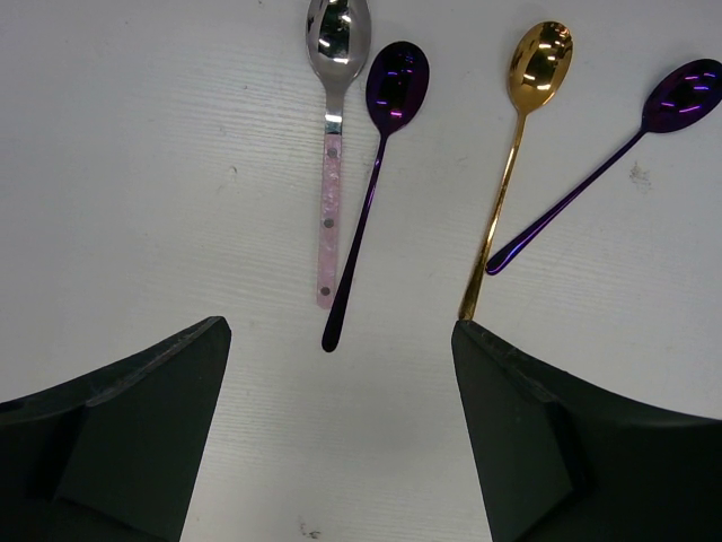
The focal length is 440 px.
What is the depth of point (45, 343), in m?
0.294
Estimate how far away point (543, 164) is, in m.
0.310
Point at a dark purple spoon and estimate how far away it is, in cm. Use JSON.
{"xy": [397, 84], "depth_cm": 27.5}
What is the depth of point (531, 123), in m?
0.306
